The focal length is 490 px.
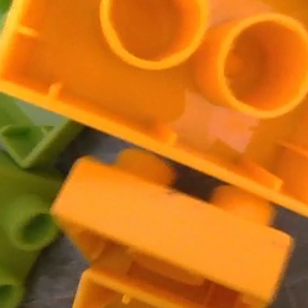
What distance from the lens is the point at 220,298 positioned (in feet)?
0.237

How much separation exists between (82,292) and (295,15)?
0.168 feet

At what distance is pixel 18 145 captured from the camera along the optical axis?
88 millimetres

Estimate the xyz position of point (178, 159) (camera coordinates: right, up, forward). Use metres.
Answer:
(0.003, -0.001, 0.063)

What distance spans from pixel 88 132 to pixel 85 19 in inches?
1.38

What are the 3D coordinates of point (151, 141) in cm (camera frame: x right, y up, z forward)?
(0.0, 0.1, 6.2)

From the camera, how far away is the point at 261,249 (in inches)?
2.45

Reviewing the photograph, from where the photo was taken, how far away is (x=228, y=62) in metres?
0.071

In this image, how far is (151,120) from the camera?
0.227ft

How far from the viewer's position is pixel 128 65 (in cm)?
6.7

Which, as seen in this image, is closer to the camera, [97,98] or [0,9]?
[97,98]

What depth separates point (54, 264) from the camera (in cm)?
10.0

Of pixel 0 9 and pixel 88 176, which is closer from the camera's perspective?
pixel 88 176

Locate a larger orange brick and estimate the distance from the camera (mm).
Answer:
(209, 46), 64 mm

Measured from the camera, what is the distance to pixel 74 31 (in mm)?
65

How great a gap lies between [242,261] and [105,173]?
0.022m
